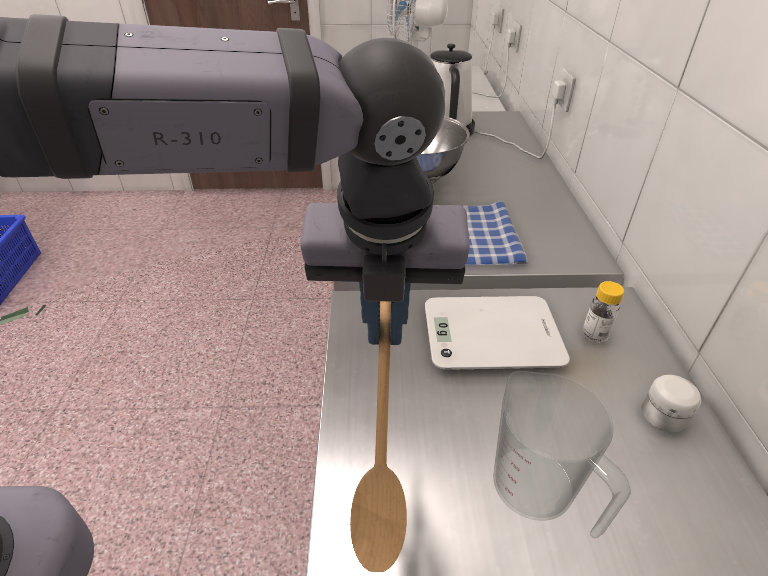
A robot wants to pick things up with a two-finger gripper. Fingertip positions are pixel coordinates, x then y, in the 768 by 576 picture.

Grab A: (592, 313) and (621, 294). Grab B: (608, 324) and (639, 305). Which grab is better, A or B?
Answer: A

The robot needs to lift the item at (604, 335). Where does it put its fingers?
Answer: [[586, 297], [625, 310]]

